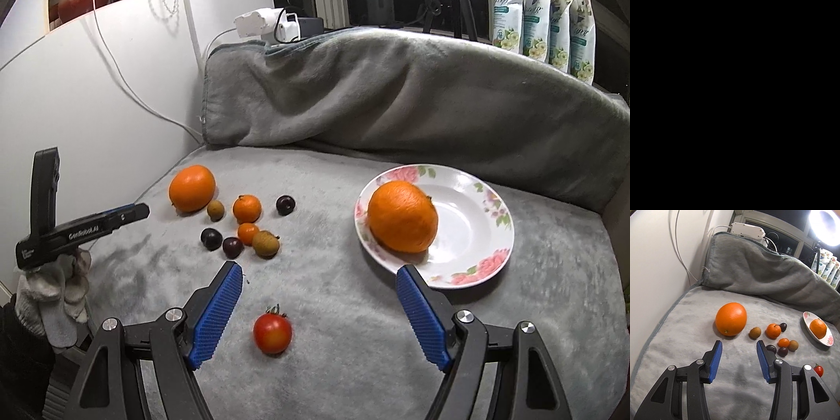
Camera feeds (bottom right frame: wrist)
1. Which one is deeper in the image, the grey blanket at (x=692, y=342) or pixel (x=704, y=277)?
pixel (x=704, y=277)
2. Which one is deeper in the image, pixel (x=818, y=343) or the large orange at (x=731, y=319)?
pixel (x=818, y=343)
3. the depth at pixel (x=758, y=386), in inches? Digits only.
5.1
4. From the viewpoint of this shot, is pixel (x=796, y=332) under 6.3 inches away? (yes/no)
No
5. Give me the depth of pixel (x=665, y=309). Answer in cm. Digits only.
20.3
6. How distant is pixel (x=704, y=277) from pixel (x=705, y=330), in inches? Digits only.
7.0
